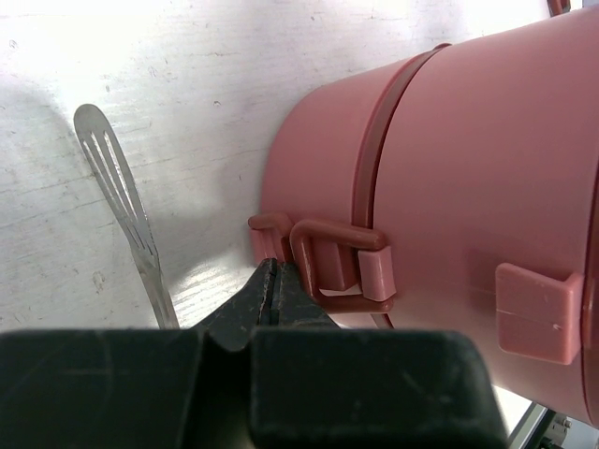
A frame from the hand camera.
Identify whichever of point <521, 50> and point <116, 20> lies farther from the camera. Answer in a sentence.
Between point <521, 50> and point <116, 20>, the more distant from the lens is point <116, 20>.

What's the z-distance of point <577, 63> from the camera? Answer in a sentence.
Point <577, 63> sits 3.4 inches from the camera.

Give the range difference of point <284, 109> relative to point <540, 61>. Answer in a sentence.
The difference in camera distance, point <284, 109> minus point <540, 61>, is 3.8 inches.

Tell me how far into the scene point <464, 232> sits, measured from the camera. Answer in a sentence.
The depth of point <464, 232> is 3.9 inches.

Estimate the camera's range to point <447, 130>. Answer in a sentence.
Seen from the camera, point <447, 130> lies at a depth of 4.2 inches.

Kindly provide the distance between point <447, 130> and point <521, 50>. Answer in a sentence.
As the crow flies, point <447, 130> to point <521, 50> is 1.1 inches.

